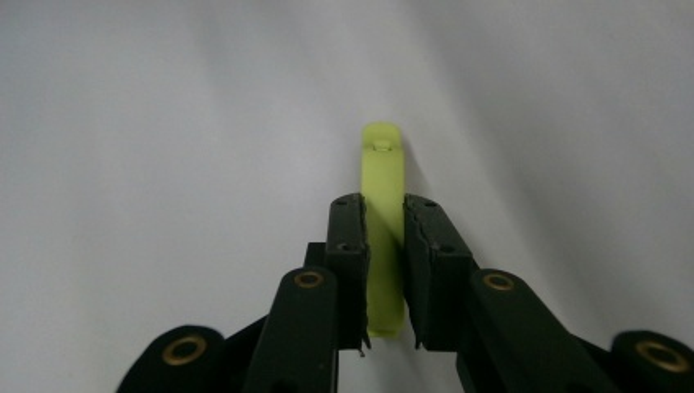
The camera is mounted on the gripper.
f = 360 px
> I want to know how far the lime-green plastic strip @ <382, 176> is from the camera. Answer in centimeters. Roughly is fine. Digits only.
10
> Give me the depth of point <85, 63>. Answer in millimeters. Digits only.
157
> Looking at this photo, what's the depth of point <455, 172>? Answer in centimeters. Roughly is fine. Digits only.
13
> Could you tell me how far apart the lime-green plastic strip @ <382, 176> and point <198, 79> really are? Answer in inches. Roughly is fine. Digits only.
4
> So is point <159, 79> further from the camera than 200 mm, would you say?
no
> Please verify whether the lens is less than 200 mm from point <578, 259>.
yes
